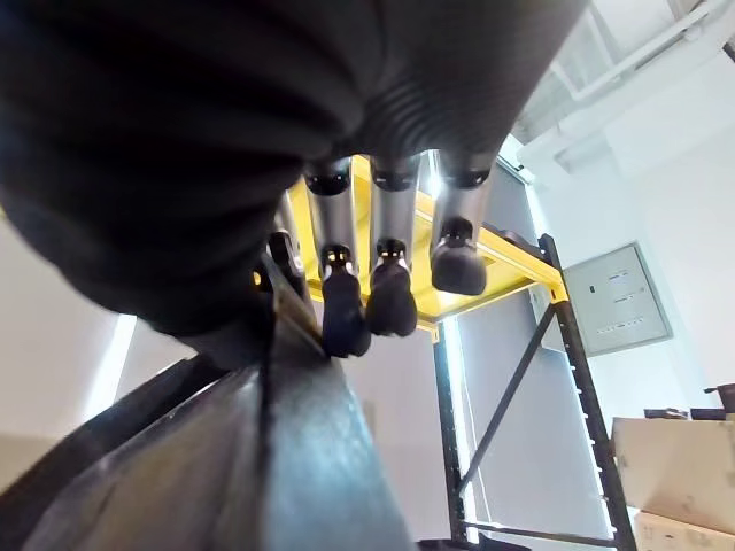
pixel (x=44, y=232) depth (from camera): 6.2 cm
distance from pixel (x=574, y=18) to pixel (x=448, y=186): 5.2 cm
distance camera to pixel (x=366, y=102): 7.3 cm
